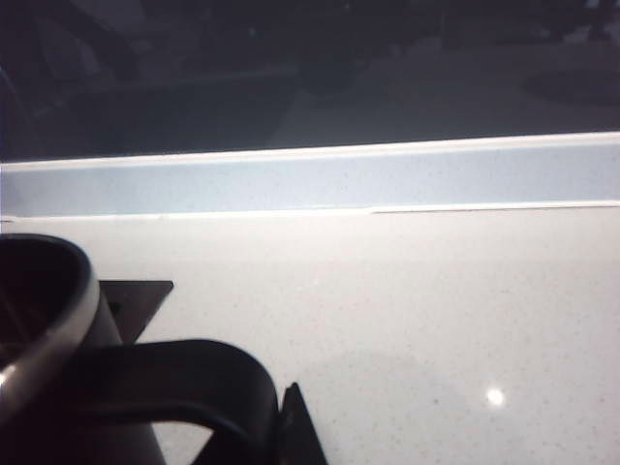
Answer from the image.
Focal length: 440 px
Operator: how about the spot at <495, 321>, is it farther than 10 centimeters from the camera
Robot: yes
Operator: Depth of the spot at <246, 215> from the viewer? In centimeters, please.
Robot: 40.5
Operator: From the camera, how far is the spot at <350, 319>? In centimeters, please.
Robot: 26.9
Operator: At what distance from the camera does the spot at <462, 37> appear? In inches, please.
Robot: 13.2
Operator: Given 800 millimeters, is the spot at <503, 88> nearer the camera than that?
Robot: yes
